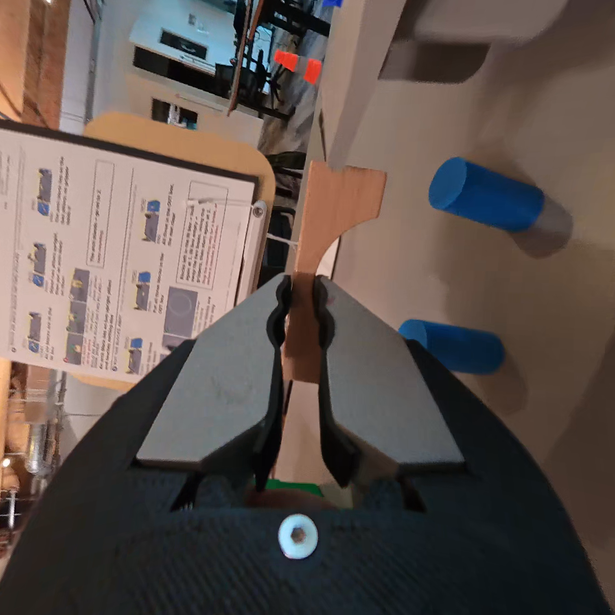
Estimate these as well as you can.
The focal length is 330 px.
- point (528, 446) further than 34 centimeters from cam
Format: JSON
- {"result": false}
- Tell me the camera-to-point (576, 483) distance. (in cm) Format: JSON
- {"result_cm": 16.4}
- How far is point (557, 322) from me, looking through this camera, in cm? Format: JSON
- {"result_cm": 18.3}
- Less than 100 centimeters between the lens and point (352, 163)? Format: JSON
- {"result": true}
